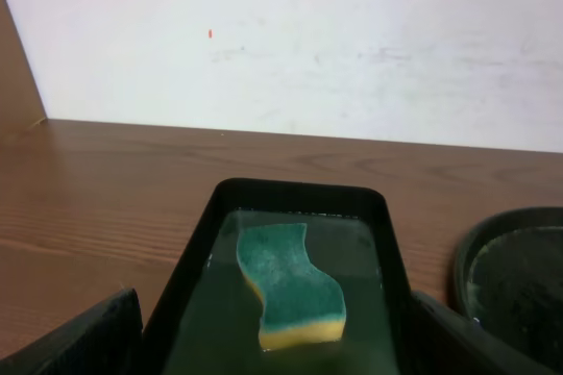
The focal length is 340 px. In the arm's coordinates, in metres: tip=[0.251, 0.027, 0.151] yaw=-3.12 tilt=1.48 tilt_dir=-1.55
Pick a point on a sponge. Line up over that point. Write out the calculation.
Sponge: pixel (300, 293)
Going straight down, the gripper lands: below the image
Offset right in the image: about 0.028 m
Offset up in the image: about 0.120 m
Image right, in the arm's axes = (cos(yaw), sin(yaw)) = (cos(-3.12), sin(-3.12)) = (-1.000, -0.022)
Image up, in the arm's axes = (-sin(yaw), cos(yaw)) = (0.022, -1.000)
Move = offset right * image right + offset up * image up = 0.028 * (-1.000, -0.022) + 0.120 * (0.022, -1.000) = (-0.025, -0.121) m
Target = tip + move = (0.251, 0.027) + (-0.025, -0.121) = (0.226, -0.094) m
Length of the move = sqrt((-0.025)^2 + (-0.121)^2) = 0.124 m
Lined up already (within 0.02 m)? 0.124 >= 0.02, so no
